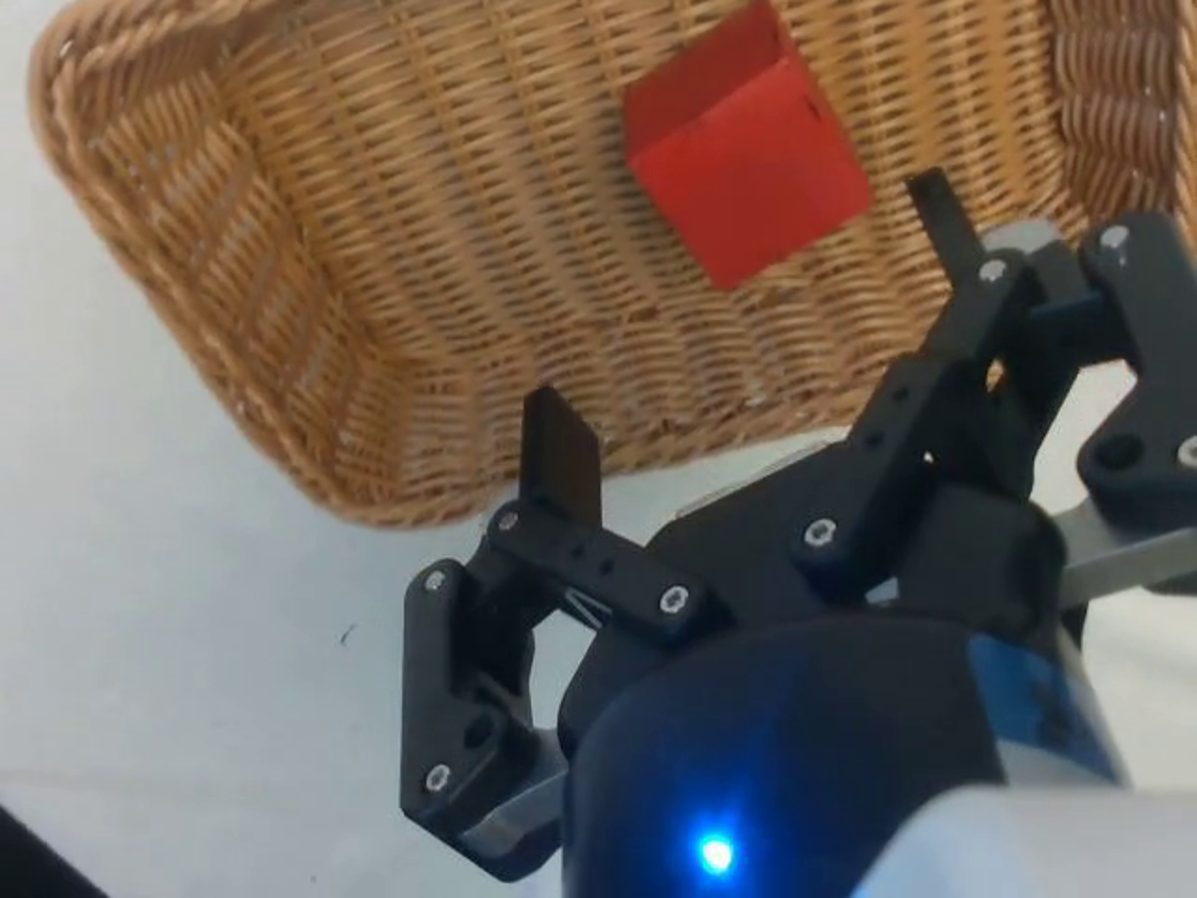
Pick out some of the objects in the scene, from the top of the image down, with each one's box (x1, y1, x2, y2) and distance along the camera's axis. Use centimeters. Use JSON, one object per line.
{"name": "brown wicker basket", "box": [32, 0, 1197, 526], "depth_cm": 37.1}
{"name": "red cube", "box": [625, 0, 872, 288], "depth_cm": 29.4}

